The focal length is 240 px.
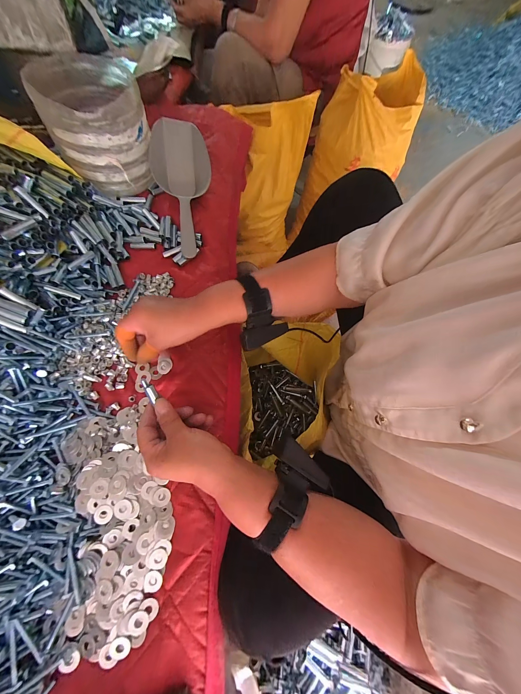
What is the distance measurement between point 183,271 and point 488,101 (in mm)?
2170

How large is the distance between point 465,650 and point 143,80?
2.960 feet

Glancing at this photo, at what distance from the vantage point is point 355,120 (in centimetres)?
64.1

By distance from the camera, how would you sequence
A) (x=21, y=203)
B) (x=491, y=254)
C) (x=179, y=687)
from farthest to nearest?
(x=21, y=203)
(x=179, y=687)
(x=491, y=254)

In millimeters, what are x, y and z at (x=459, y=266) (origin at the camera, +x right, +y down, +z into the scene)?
(153, -62, 187)

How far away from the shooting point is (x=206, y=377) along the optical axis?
1.238 ft

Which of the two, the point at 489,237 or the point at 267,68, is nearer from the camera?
the point at 489,237

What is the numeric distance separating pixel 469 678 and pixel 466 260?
304 millimetres

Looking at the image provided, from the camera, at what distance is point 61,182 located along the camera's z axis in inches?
15.62

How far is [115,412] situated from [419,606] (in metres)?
0.401

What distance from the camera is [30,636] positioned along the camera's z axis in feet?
0.883

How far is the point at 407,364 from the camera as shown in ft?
0.715

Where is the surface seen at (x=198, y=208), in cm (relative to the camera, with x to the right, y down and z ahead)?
(-11.8, -26.6, 46.9)

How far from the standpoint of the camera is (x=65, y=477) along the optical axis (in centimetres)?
32.2

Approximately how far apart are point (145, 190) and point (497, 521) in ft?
2.163

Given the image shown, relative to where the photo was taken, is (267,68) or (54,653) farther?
(267,68)

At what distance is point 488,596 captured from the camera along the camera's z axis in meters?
0.181

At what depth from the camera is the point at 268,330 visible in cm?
34.8

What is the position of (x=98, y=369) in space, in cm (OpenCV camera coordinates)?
(-24.7, 3.5, 37.3)

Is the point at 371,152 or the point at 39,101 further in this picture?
the point at 371,152

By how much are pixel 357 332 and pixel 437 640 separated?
0.906 ft

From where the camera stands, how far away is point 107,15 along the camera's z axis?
63.5 centimetres

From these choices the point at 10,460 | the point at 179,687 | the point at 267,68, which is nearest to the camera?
the point at 179,687
